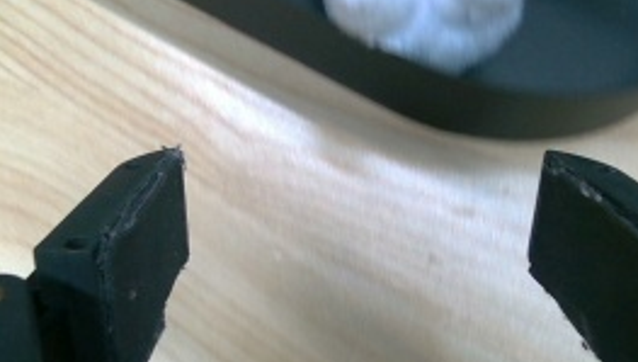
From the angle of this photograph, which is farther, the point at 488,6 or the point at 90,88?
the point at 90,88

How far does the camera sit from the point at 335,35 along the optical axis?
0.446ft

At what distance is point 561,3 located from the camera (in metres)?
0.170

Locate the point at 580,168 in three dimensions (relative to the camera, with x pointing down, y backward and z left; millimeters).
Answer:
(-2, -89, -44)

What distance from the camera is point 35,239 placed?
14.3 cm

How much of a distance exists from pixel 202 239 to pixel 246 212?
14mm

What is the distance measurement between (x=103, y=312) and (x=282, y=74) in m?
0.108

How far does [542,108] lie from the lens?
0.434 ft

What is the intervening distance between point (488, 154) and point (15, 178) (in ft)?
0.444

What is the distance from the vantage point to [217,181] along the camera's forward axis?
0.491 ft

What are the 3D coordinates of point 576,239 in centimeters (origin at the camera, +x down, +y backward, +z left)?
(1.0, -8.7, -4.2)

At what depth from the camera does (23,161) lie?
5.92 inches

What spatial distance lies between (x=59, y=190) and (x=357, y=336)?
0.300 feet

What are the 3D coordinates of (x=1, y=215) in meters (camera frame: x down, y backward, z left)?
(0.009, -0.145, 0.088)

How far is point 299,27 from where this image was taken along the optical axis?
0.143 meters

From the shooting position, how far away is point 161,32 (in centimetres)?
16.5

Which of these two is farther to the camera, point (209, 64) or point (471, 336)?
point (209, 64)

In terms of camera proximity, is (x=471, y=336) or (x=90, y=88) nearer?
(x=471, y=336)

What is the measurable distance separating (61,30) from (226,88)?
2.27 inches

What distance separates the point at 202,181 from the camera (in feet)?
0.491

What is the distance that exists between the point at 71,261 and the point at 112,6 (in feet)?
0.422
